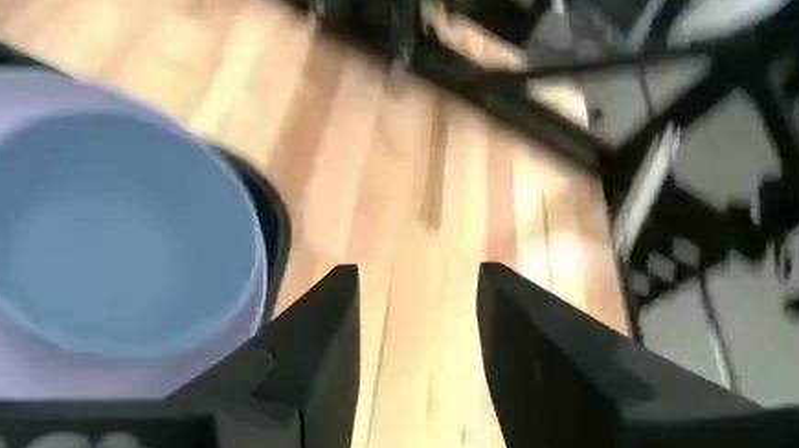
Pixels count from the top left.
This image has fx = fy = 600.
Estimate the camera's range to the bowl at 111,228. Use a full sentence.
Relative to the camera, the bowl at 111,228 sits at a depth of 37.0 centimeters.
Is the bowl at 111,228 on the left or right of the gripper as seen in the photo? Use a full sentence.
With the gripper as reference, the bowl at 111,228 sits to the left.
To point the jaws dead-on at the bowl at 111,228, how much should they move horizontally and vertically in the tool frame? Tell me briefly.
Shift 17.4 centimeters to the left and 9.5 centimeters down.
